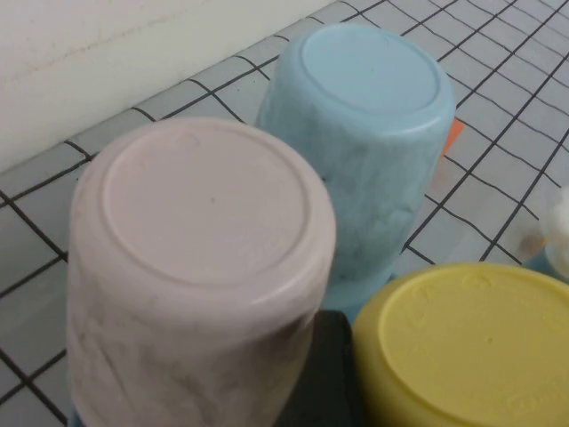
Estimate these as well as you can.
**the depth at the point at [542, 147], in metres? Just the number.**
0.45

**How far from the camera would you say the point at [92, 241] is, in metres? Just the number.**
0.12

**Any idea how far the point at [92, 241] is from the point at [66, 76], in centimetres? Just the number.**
23

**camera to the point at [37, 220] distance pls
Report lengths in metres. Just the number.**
0.30

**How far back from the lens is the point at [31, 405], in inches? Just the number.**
10

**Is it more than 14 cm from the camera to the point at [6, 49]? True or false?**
True

